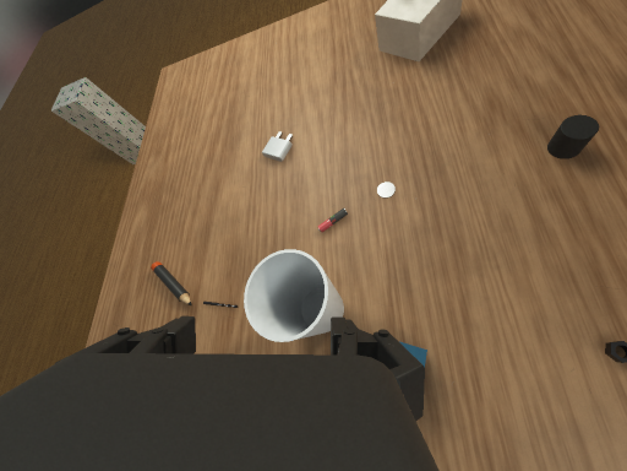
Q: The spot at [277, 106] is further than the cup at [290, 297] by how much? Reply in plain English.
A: Close to 18.3 centimeters.
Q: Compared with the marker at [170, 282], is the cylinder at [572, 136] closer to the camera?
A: Yes
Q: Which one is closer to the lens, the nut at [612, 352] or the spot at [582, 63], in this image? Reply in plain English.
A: The nut at [612, 352] is closer.
